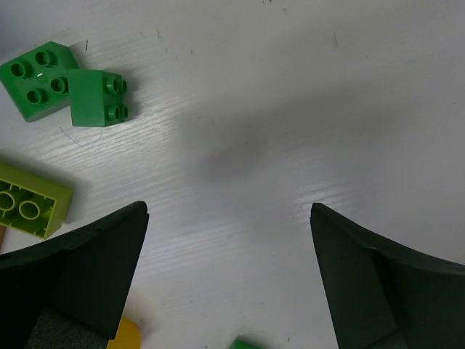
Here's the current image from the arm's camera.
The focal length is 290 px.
sideways move needed to align with the yellow brick at (125,337) in inches? A rough figure will do. Answer in a sentence.
For the fingers to line up with the yellow brick at (125,337), the hand should shift 3 in left.
State the lateral offset of the lime brick at (33,207) with respect to the gripper tips. (Unit: inches) A rough figure will do. Answer in a sentence.
To line the gripper up with the lime brick at (33,207), it needs to move 5 in left.
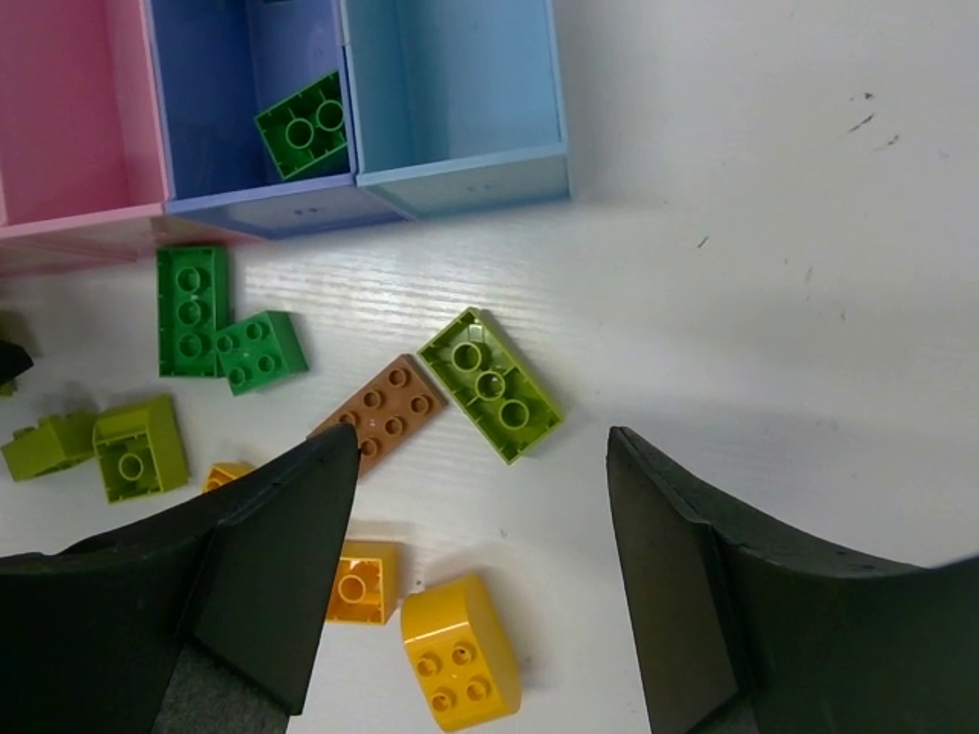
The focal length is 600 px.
sideways move needed to align with the dark green lego at (302,126) in inches? A rough figure will do. Answer in a sentence.
For the fingers to line up with the dark green lego at (302,126), the hand should shift 3 in left.
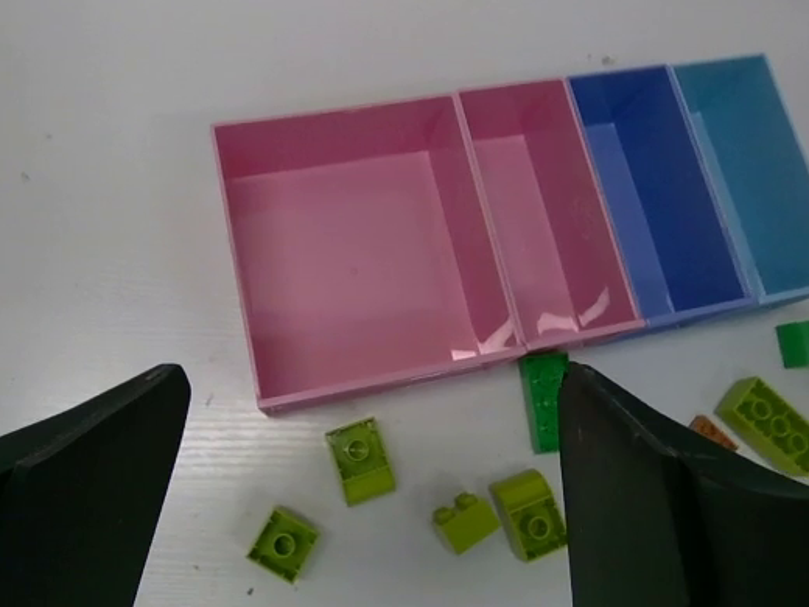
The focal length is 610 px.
sideways move needed to align with the dark green brick at (545,399) in inches? A rough figure will do. Answer in a sentence.
For the fingers to line up with the dark green brick at (545,399), the hand should shift 5 in right.
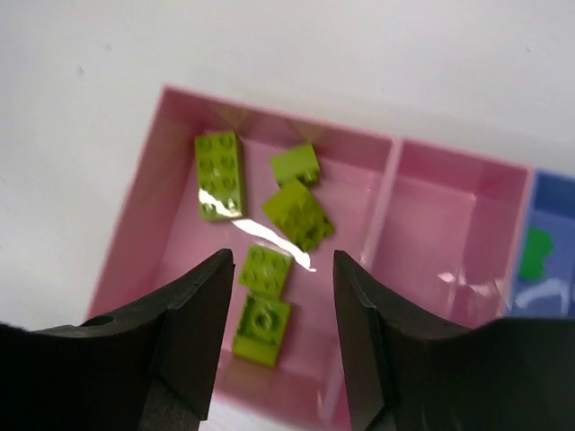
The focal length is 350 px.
sideways move needed to align with the dark green brick at (536,254) in inches? A rough figure will do. Answer in a sentence.
For the fingers to line up with the dark green brick at (536,254), the hand should shift 6 in right.
